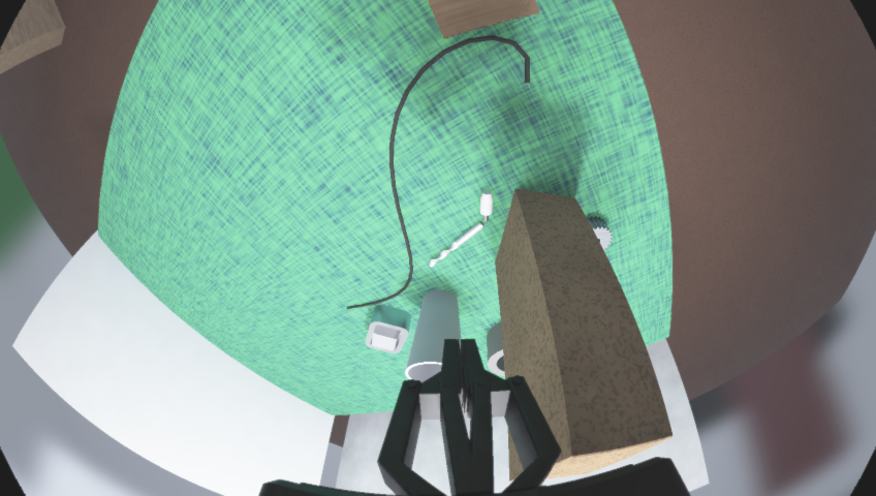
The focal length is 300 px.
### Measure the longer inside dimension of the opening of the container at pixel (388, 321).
62 mm

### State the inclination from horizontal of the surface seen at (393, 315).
90 deg

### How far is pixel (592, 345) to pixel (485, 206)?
172 mm

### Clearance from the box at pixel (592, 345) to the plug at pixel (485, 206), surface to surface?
18 mm

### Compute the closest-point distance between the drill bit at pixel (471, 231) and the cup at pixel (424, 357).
47 mm

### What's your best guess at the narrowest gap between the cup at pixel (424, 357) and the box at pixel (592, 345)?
65 mm

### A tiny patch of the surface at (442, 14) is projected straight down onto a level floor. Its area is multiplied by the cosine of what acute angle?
0 deg

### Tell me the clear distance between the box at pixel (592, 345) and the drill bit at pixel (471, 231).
23 mm

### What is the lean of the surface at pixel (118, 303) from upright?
0 deg

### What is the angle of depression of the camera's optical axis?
50 deg

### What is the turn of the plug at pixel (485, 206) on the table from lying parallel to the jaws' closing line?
88 deg

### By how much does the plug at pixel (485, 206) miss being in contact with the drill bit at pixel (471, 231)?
4 mm

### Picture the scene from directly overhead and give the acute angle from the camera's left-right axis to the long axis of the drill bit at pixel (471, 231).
48 deg

